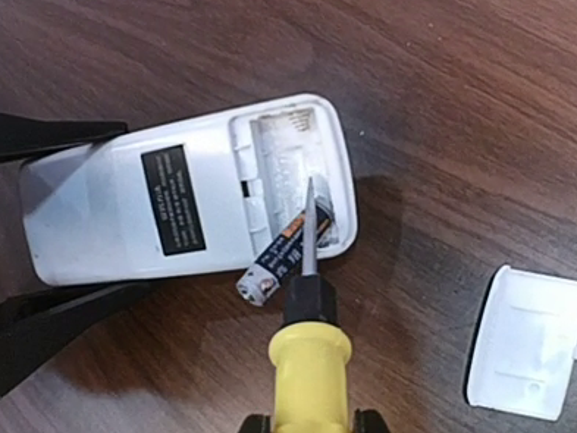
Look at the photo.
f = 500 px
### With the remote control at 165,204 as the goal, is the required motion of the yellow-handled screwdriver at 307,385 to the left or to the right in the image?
left

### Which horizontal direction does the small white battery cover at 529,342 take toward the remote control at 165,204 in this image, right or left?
left

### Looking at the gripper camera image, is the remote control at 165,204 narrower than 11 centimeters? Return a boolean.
True

